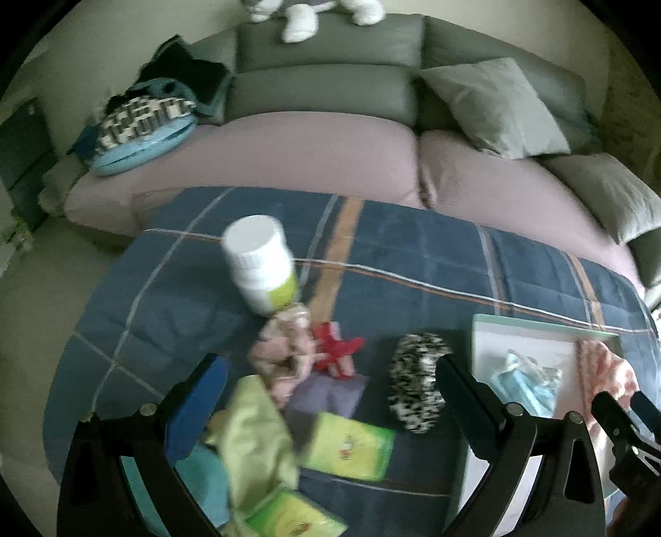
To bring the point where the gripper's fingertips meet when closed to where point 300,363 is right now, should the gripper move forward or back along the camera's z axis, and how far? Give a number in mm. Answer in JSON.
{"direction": "forward", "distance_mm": 60}

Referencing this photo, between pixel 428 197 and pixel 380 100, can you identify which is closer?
pixel 428 197

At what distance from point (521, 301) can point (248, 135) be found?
737 mm

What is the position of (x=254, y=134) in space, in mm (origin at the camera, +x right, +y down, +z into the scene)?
(-213, -426, 609)

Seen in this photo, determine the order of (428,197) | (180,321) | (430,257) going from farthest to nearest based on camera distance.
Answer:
(428,197)
(430,257)
(180,321)

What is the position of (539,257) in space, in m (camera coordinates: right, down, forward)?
(0.338, -0.043, 0.303)

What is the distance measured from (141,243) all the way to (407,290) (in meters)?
0.41

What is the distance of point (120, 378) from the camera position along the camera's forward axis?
0.20 m

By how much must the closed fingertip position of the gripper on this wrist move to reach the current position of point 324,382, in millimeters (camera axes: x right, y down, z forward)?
(-4, 49, 75)

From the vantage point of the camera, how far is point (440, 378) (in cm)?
9.8

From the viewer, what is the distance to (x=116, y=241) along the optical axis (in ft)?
2.34

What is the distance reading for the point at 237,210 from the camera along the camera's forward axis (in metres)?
0.37

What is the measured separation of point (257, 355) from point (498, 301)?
0.27m

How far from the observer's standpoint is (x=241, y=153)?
0.53 meters

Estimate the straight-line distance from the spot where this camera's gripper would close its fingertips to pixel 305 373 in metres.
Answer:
0.07

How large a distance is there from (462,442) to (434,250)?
0.753ft

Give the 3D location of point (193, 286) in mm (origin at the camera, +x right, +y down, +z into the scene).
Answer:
(-166, 3, 279)

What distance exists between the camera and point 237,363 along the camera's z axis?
0.749ft

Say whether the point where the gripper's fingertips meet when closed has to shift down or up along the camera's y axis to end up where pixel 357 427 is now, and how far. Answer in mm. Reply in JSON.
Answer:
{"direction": "down", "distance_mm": 72}

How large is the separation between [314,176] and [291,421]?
411mm

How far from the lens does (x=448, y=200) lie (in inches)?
16.55

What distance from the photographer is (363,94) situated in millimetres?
689

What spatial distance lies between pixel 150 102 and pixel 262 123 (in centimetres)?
47.3

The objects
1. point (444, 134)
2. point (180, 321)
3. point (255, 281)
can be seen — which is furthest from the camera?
point (444, 134)

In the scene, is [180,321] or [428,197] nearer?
[180,321]

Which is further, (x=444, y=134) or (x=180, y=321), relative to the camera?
(x=444, y=134)

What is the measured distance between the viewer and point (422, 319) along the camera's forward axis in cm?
25.1
